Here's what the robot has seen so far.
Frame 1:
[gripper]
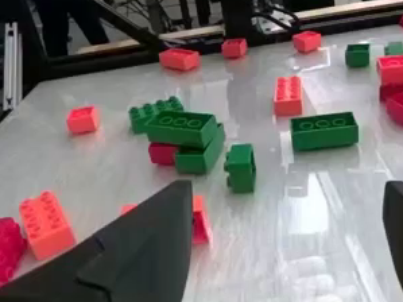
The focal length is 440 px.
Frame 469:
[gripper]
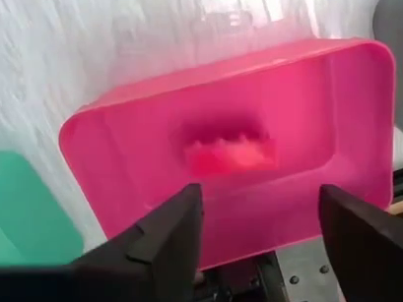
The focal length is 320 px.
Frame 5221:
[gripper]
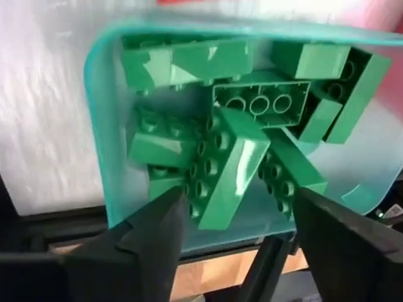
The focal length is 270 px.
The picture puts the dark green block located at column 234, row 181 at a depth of 13.6 cm.
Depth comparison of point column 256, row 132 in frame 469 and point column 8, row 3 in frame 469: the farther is point column 256, row 132 in frame 469.
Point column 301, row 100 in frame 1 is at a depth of 49.2 cm.
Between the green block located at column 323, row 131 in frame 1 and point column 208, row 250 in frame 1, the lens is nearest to point column 208, row 250 in frame 1.
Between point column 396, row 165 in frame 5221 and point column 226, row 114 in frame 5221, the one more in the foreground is point column 226, row 114 in frame 5221.
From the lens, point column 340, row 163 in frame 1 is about 39.4 cm away.
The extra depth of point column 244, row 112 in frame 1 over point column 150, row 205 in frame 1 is 43.3 cm.
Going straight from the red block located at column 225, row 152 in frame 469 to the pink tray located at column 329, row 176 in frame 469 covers 10.3 cm.
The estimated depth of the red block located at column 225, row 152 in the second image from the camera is 22.5 cm.
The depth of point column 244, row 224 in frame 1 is 35.1 cm.
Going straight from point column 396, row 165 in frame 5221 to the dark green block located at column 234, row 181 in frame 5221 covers 12.3 cm.
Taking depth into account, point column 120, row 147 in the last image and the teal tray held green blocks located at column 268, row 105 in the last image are 8.8 cm apart.
